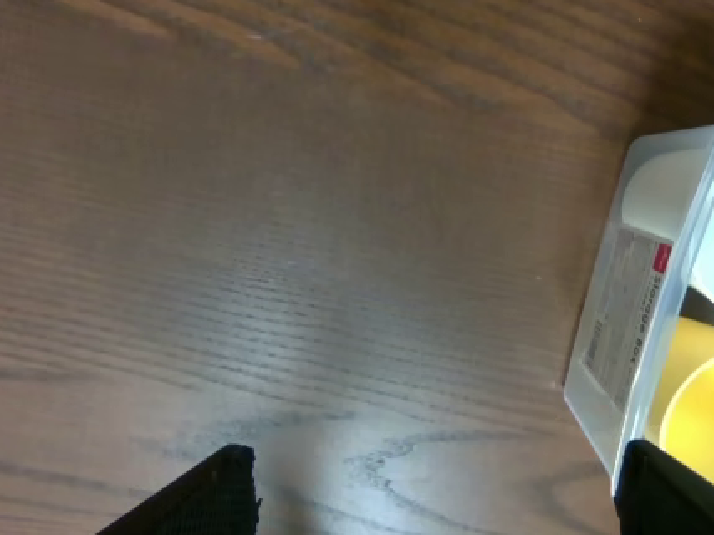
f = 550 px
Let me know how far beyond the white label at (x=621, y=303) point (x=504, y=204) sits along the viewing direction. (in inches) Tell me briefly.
Close to 1.6 inches.
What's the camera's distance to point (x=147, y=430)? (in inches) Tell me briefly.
Maybe 12.6 inches.
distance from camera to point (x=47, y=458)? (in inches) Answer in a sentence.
The depth is 12.7 inches.
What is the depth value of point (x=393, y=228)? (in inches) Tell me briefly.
Close to 11.6 inches.
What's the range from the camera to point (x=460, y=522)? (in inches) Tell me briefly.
Depth: 13.3 inches.
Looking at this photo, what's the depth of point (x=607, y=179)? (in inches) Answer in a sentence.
It's about 11.3 inches away.
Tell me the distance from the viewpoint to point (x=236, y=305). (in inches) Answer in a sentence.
The camera is 11.9 inches from point (x=236, y=305).
